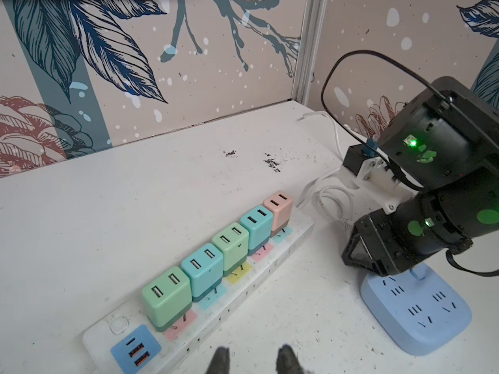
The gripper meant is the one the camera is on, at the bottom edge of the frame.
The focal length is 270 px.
Forward gap along the tool axis between gripper tips and the long white power strip at (202, 335)? -> 0.13 m
